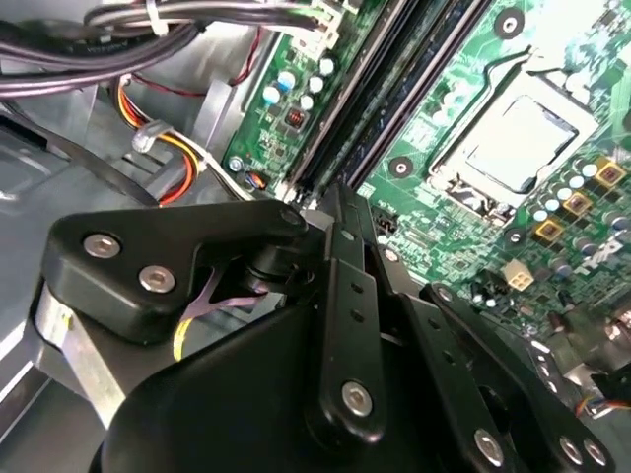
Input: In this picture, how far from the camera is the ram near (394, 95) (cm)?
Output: Approximately 17.3 cm.
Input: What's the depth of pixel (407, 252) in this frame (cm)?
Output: Maybe 22.5 cm.
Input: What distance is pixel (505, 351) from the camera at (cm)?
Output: About 10.6 cm from the camera.
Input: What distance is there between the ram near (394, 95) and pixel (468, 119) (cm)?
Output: About 3.7 cm.
